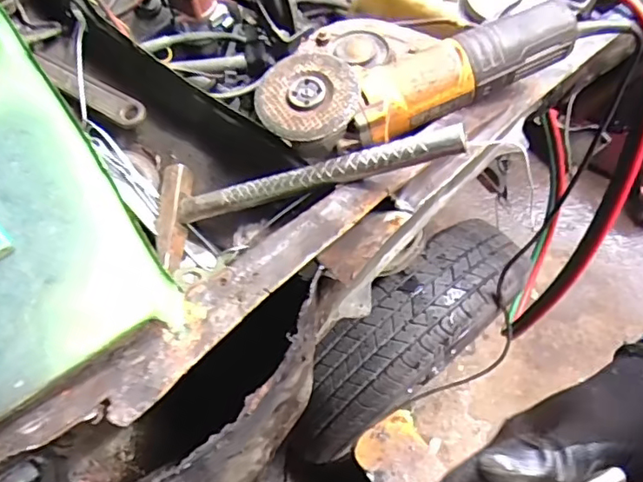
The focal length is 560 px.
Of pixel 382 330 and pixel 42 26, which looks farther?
pixel 382 330

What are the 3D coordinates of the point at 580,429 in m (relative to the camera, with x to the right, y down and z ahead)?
(0.143, 0.104, 0.314)

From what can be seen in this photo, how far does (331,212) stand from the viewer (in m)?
0.442

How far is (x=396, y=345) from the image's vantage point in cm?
81.2

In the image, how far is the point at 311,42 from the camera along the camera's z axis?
603 millimetres

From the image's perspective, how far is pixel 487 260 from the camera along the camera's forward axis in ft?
2.927

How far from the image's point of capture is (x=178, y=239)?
1.636ft

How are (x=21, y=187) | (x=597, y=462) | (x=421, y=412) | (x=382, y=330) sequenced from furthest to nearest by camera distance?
(x=421, y=412)
(x=382, y=330)
(x=21, y=187)
(x=597, y=462)

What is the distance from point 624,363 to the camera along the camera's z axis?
35.1cm

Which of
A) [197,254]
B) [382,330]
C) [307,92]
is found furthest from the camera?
[382,330]

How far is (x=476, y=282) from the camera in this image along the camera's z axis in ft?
2.791

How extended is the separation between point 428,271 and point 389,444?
399mm

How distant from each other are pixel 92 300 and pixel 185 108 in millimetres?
242

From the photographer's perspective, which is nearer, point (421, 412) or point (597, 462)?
point (597, 462)

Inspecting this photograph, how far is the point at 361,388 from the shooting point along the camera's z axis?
0.819 m

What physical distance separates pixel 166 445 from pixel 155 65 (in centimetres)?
64.6

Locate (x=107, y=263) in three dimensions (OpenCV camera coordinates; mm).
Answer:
(-145, 15, 370)

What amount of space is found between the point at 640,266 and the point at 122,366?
1.655m

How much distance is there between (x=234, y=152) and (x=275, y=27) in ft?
0.640

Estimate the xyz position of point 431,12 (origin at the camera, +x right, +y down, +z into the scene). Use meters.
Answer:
(0.122, -0.255, 0.630)

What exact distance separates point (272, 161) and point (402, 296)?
40.4 cm

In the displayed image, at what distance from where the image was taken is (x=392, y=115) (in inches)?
19.10
